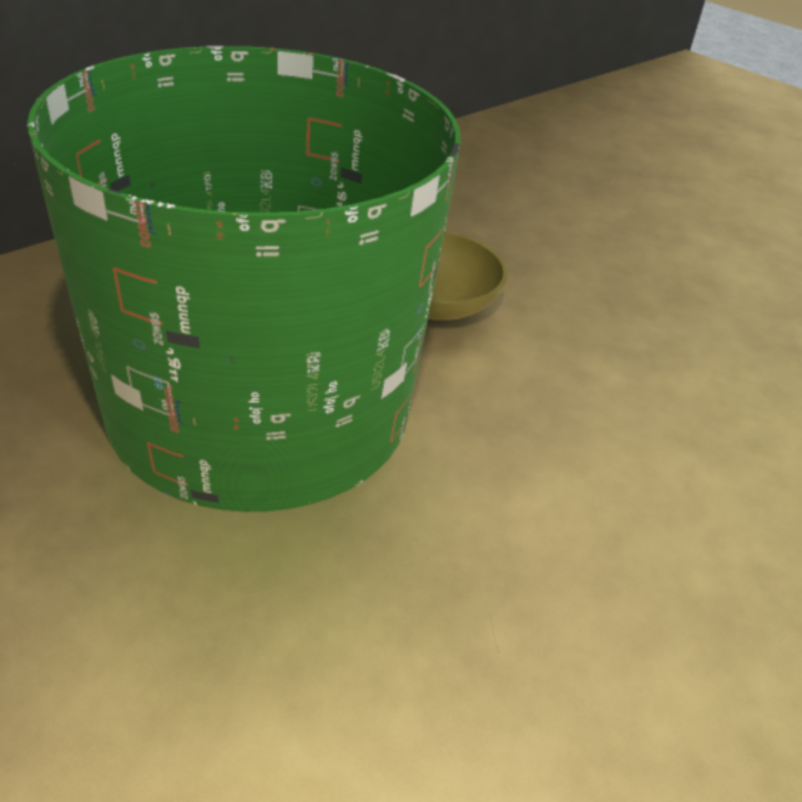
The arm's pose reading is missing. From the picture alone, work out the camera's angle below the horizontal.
40°.
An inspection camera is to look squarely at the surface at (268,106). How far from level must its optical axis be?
2°.
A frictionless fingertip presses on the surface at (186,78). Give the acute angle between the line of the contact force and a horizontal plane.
2°.
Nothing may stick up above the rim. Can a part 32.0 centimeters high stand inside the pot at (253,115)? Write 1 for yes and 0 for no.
0
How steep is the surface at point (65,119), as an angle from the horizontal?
88°.
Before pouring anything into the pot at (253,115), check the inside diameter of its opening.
18.7 centimeters.
